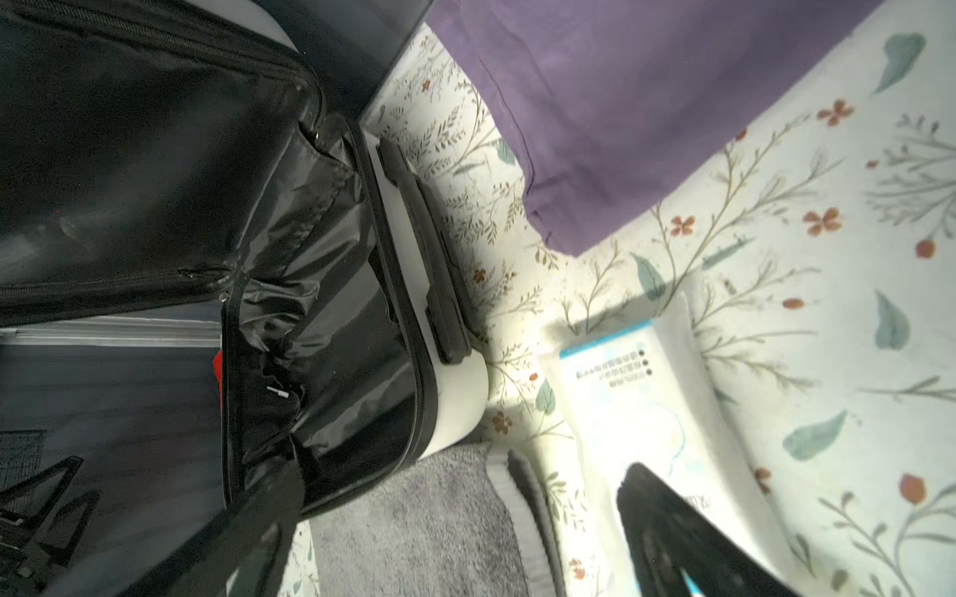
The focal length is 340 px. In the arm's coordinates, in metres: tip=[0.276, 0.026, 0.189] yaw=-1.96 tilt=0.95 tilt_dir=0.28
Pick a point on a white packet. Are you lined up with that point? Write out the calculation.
White packet: pixel (629, 382)
Where the gripper would land if lowered straight down: (613, 424)
Offset right in the picture ≈ 0.010 m
Offset up in the picture ≈ 0.023 m
Picture right, in the arm's axes = (cos(yaw), sin(yaw)) = (cos(-1.96), sin(-1.96)) = (-0.379, -0.925)
Picture up, in the arm's axes = (-sin(yaw), cos(yaw)) = (0.925, -0.379)
Move = offset right * picture right + offset up * picture up = 0.010 * (-0.379, -0.925) + 0.023 * (0.925, -0.379) = (0.017, -0.018) m
Goal = tip + move = (0.276, 0.026) + (0.017, -0.018) = (0.293, 0.008) m
Distance to move = sqrt(0.017^2 + (-0.018)^2) = 0.025 m
Lined up (within 0.02 m)? 0.025 >= 0.02, so no
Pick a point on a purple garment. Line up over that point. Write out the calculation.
Purple garment: pixel (619, 88)
Where the gripper would land if lowered straight down: (613, 424)
Offset right in the picture ≈ 0.023 m
Offset up in the picture ≈ 0.213 m
Picture right, in the arm's axes = (cos(yaw), sin(yaw)) = (cos(-1.96), sin(-1.96)) = (-0.379, -0.925)
Picture up, in the arm's axes = (-sin(yaw), cos(yaw)) = (0.925, -0.379)
Move = offset right * picture right + offset up * picture up = 0.023 * (-0.379, -0.925) + 0.213 * (0.925, -0.379) = (0.188, -0.102) m
Goal = tip + move = (0.276, 0.026) + (0.188, -0.102) = (0.464, -0.076) m
Distance to move = sqrt(0.188^2 + (-0.102)^2) = 0.214 m
Already lined up (within 0.02 m)? 0.214 >= 0.02, so no
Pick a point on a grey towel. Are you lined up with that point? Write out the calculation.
Grey towel: pixel (449, 529)
Where the gripper would land if lowered straight down: (613, 424)
Offset right in the picture ≈ -0.143 m
Offset up in the picture ≈ -0.090 m
Picture right, in the arm's axes = (cos(yaw), sin(yaw)) = (cos(-1.96), sin(-1.96)) = (-0.379, -0.925)
Picture up, in the arm's axes = (-sin(yaw), cos(yaw)) = (0.925, -0.379)
Move = offset right * picture right + offset up * picture up = -0.143 * (-0.379, -0.925) + (-0.090) * (0.925, -0.379) = (-0.029, 0.166) m
Goal = tip + move = (0.276, 0.026) + (-0.029, 0.166) = (0.247, 0.192) m
Distance to move = sqrt((-0.029)^2 + 0.166^2) = 0.169 m
Lined up (within 0.02 m)? 0.169 >= 0.02, so no
